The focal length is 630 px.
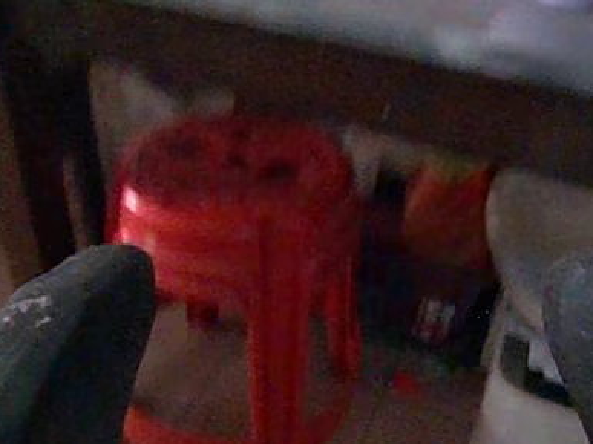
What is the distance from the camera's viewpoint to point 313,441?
91.4cm

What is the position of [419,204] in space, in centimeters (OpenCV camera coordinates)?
(20.0, -2.9, 102.4)

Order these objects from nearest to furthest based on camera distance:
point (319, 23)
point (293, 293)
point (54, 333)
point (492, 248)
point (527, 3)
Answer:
1. point (54, 333)
2. point (319, 23)
3. point (527, 3)
4. point (293, 293)
5. point (492, 248)

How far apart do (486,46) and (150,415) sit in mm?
815

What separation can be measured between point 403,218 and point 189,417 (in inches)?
18.81

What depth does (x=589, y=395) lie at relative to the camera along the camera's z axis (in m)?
0.084

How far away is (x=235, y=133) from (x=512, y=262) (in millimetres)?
437

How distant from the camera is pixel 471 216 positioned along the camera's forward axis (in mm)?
984

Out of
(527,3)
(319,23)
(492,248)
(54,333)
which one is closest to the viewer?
(54,333)

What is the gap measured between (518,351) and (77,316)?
870mm

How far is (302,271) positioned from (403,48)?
335 mm

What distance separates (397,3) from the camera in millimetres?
493

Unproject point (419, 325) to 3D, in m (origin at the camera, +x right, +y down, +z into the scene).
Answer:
(0.213, 0.182, 1.087)

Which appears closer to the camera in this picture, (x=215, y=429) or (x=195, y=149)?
(x=195, y=149)

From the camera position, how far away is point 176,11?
48.6 cm

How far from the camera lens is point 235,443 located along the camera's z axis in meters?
0.826

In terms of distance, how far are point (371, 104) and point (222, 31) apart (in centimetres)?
12.6

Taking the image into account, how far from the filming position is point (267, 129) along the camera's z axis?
0.846 metres

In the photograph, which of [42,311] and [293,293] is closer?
[42,311]

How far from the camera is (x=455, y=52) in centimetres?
42.2

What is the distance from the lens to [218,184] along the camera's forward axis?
73.2cm

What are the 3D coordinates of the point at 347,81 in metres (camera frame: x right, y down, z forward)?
(0.037, -0.103, 0.465)

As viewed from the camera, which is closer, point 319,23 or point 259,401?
point 319,23
